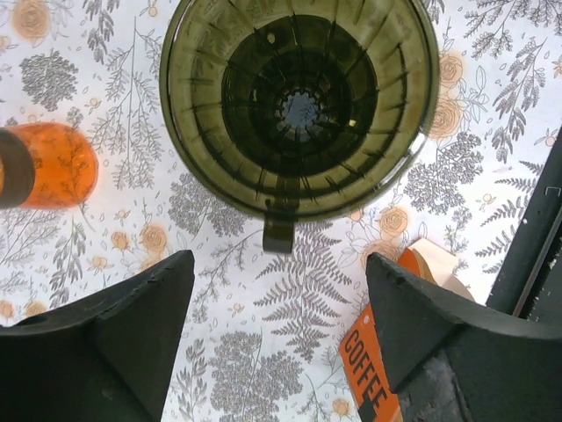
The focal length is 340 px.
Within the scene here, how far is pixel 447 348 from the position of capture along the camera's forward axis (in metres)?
0.08

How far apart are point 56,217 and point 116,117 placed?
0.13 metres

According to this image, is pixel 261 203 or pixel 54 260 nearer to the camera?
pixel 261 203

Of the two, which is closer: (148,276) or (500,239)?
(148,276)

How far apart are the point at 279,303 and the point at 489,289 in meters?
0.21

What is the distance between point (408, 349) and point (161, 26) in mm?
355

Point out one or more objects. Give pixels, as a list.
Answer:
- dripper (299, 105)

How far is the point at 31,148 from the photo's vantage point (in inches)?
11.37

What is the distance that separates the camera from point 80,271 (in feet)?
1.25

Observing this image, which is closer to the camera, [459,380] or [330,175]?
[459,380]

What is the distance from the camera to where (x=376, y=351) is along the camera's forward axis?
29.6 cm

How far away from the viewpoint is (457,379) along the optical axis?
0.233 ft

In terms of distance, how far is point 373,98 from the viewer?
153 mm

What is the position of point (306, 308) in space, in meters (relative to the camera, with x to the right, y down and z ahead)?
(0.025, 0.099, 0.363)

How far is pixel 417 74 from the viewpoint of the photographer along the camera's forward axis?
129 millimetres

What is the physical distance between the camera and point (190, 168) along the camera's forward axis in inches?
5.42

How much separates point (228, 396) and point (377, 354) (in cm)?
19.4

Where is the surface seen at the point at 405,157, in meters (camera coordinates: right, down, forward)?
(0.048, -0.022, 0.134)
